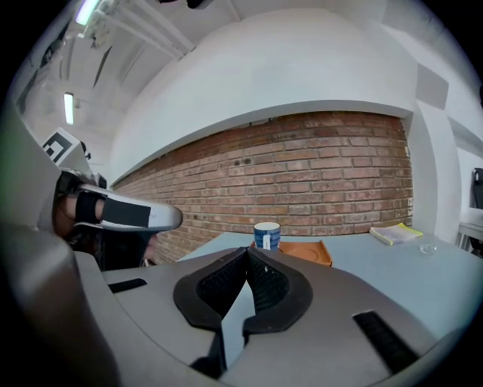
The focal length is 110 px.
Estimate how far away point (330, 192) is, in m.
0.499
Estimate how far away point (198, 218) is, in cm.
81.8
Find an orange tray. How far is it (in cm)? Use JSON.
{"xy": [314, 252], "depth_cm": 28.6}
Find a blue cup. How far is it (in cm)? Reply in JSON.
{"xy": [267, 231], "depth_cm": 27.9}
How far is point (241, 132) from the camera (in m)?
0.670
